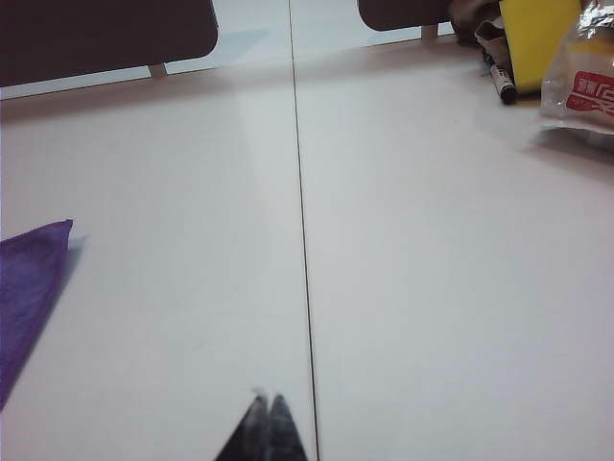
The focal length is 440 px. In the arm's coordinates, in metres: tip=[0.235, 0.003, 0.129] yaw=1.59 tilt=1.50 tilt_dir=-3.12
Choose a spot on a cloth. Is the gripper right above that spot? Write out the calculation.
Cloth: at (33, 256)
Where the gripper would land: below the image
Offset right in the image ≈ -0.224 m
Offset up in the image ≈ 0.201 m
Image right, in the arm's axes = (cos(yaw), sin(yaw)) = (cos(1.59), sin(1.59)) = (-0.019, 1.000)
Image up, in the arm's axes = (-sin(yaw), cos(yaw)) = (-1.000, -0.019)
Move = offset right × image right + offset up × image up = -0.224 × (-0.019, 1.000) + 0.201 × (-1.000, -0.019) = (-0.197, -0.228) m
Goal = tip + move = (0.235, 0.003) + (-0.197, -0.228) = (0.038, -0.225) m
Length of the move = √((-0.197)² + (-0.228)²) = 0.301 m
Lined up (within 0.02 m)? 0.301 ≥ 0.02, so no
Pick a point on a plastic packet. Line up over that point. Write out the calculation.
Plastic packet: at (578, 82)
Where the gripper would land: below the image
Offset right in the image ≈ 0.208 m
Offset up in the image ≈ 0.294 m
Image right, in the arm's axes = (cos(yaw), sin(yaw)) = (cos(1.59), sin(1.59)) = (-0.019, 1.000)
Image up, in the arm's axes = (-sin(yaw), cos(yaw)) = (-1.000, -0.019)
Move = offset right × image right + offset up × image up = 0.208 × (-0.019, 1.000) + 0.294 × (-1.000, -0.019) = (-0.298, 0.202) m
Goal = tip + move = (0.235, 0.003) + (-0.298, 0.202) = (-0.063, 0.205) m
Length of the move = √((-0.298)² + 0.202²) = 0.360 m
Lined up before moving (within 0.02 m)? 0.360 ≥ 0.02, so no
